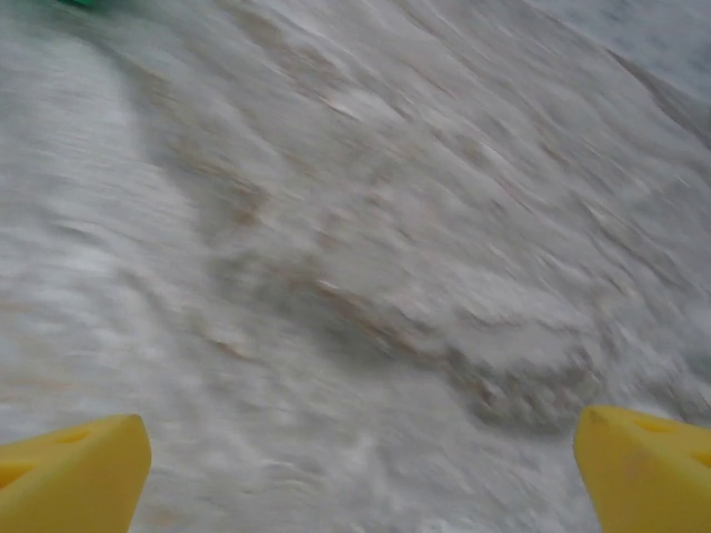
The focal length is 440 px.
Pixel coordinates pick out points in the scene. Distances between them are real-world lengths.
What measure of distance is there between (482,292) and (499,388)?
0.062 metres

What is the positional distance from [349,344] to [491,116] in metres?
0.234

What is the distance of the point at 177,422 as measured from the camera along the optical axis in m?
0.207

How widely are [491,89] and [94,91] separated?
30.0 cm

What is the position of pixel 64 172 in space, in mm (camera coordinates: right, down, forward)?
(-159, -52, 234)

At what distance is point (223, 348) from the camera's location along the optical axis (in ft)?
0.742

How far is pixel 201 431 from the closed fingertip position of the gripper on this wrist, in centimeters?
14.5

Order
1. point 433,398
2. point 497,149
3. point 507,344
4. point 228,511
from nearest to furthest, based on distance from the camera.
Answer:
point 228,511 → point 433,398 → point 507,344 → point 497,149

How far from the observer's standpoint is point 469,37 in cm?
39.1

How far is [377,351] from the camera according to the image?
251mm

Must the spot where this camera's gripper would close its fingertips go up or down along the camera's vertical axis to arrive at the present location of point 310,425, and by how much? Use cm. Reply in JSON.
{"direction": "down", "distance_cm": 4.7}

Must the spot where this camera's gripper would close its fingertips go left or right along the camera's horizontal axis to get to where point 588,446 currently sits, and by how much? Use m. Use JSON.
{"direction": "right", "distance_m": 0.047}

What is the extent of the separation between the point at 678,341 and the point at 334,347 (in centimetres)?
27.3

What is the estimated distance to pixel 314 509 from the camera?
21.1 cm

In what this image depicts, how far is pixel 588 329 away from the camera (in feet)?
1.004

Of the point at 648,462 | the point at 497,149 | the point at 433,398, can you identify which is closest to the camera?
the point at 648,462

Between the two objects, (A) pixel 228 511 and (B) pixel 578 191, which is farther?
(B) pixel 578 191

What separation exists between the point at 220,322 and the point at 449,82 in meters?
0.268

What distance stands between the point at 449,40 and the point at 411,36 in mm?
38

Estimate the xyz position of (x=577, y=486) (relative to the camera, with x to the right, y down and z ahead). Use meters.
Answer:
(0.132, 0.132, 0.258)

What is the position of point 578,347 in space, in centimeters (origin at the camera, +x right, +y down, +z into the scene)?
(15.3, 5.5, 29.7)

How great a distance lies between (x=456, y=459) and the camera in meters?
0.242

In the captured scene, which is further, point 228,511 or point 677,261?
point 677,261

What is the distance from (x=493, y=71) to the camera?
0.382 m

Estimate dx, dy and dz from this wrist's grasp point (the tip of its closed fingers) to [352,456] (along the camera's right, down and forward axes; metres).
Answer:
(-0.003, 0.064, 0.132)

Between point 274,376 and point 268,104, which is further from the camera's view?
point 268,104

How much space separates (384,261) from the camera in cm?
27.6
